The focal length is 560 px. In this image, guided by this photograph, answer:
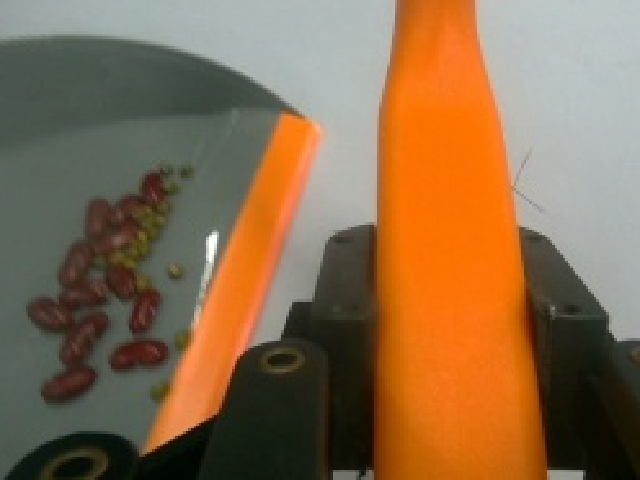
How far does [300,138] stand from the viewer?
22.5 centimetres

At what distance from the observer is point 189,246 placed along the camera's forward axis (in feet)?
0.671

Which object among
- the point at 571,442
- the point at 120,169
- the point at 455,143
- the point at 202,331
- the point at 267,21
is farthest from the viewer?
the point at 267,21

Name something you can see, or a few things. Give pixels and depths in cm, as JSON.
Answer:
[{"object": "brush handle", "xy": [455, 318], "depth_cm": 8.0}]

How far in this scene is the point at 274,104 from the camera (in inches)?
9.35

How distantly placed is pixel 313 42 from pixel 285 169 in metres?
0.076

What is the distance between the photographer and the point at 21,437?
17.3cm

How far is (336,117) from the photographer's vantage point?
0.760 feet

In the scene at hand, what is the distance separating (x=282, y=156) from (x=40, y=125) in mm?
103

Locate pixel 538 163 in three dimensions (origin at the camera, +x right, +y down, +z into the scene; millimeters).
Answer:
(85, -30, 211)

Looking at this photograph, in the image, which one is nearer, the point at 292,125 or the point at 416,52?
the point at 416,52

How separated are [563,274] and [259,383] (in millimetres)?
49

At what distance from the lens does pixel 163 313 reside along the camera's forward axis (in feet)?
0.628

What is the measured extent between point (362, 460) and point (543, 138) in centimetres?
17.7

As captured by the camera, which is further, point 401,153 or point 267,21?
point 267,21

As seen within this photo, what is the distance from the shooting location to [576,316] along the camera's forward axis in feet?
0.237

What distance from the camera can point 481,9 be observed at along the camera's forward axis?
26.2cm

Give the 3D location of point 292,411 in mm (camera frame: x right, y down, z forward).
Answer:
(-3, 19, 63)
